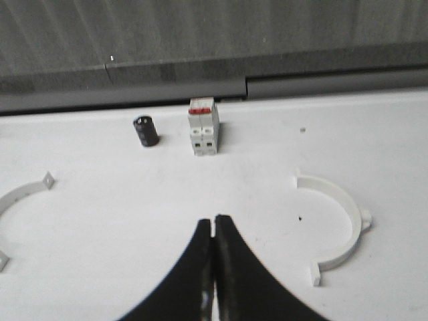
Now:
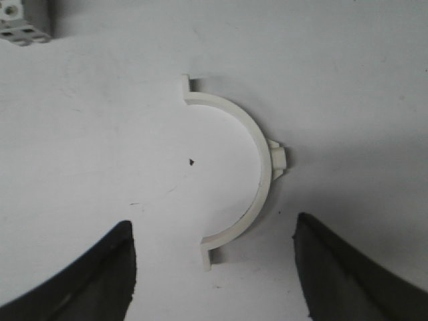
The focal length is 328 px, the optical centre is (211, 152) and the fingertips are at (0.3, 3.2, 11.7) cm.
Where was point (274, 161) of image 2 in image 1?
[362, 214]
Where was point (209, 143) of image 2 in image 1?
[312, 209]
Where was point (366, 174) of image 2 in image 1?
out of view
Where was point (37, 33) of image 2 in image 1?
[212, 147]
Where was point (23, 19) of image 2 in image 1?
[212, 135]
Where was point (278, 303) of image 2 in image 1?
out of view
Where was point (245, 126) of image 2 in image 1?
[338, 202]
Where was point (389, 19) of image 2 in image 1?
out of view
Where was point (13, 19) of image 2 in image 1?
[207, 135]
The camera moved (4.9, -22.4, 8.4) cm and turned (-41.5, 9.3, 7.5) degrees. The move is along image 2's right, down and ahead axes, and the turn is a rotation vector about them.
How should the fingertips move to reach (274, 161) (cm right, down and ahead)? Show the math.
In image 1: (362, 214)
Lens distortion: small
Corrected for the turn = (362, 214) rotated by (41.5, -9.3, -7.5) degrees = (308, -60)
Parallax in y = -60 - 161 = -221 px
Pixels from centre = -60 - 152 = -212 px
Depth = (focal length * move down - pixels from centre * move ahead) / parallax = (328 * (-22.4) - (-212) * 8.4) / (-221) = (-7347.2 - (-1780.8)) / (-221) = -5566.4 / (-221) = 25.2 cm
Right of the camera = (x - centre x) * depth / focal length = (274 - 211) * 25.2 / 328 = 4.8 cm
Down from the camera = (y - centre y) * depth / focal length = (161 - 152) * 25.2 / 328 = 0.7 cm
From the fingertips = (right, down, depth) - fingertips = (4.8, 0.7, 25.2) - (0.3, 3.2, 11.7) = (4.5, -2.5, 13.5) cm
Between the fingers? no
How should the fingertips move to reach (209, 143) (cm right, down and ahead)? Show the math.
In image 1: (312, 209)
Lens distortion: small
Corrected for the turn = (312, 209) rotated by (41.5, -9.3, -7.5) degrees = (255, -60)
Parallax in y = -60 - 143 = -203 px
Pixels from centre = -60 - 152 = -212 px
Depth = (focal length * move down - pixels from centre * move ahead) / parallax = (328 * (-22.4) - (-212) * 8.4) / (-203) = (-7347.2 - (-1780.8)) / (-203) = -5566.4 / (-203) = 27.4 cm
Right of the camera = (x - centre x) * depth / focal length = (209 - 211) * 27.4 / 328 = -0.2 cm
Down from the camera = (y - centre y) * depth / focal length = (143 - 152) * 27.4 / 328 = -0.8 cm
From the fingertips = (right, down, depth) - fingertips = (-0.2, -0.8, 27.4) - (0.3, 3.2, 11.7) = (-0.5, -4.0, 15.7) cm
Between the fingers? no
